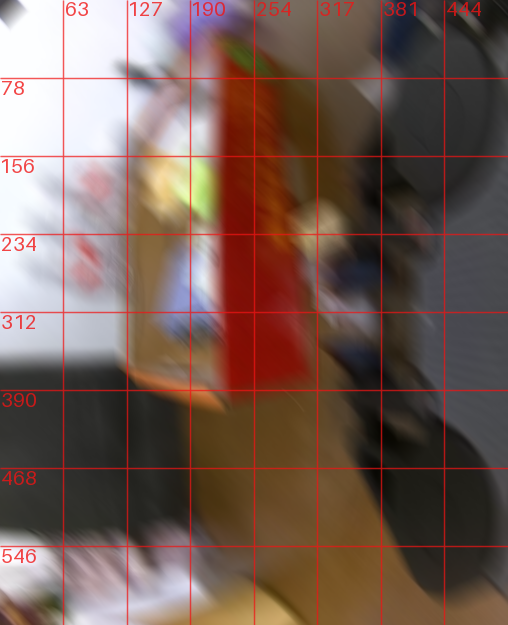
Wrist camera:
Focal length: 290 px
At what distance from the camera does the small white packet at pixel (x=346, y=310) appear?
Maybe 0.166 m.
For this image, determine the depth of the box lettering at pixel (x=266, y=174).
I'd say 0.182 m.
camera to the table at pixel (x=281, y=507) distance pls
Roughly 0.210 m.
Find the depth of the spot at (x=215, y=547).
That's 0.307 m.
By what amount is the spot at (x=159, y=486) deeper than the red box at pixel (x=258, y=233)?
It's 0.165 m deeper.
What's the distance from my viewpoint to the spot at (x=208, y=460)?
The spot at (x=208, y=460) sits about 0.310 m away.
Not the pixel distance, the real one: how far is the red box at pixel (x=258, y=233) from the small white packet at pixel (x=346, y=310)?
I'd say 0.069 m.
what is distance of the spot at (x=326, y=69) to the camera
Maybe 0.173 m.
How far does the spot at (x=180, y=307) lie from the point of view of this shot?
0.304 m, roughly.
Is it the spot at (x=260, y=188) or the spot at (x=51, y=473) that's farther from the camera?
The spot at (x=51, y=473), it's more distant.
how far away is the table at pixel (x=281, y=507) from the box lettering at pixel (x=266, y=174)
0.261 m or so.
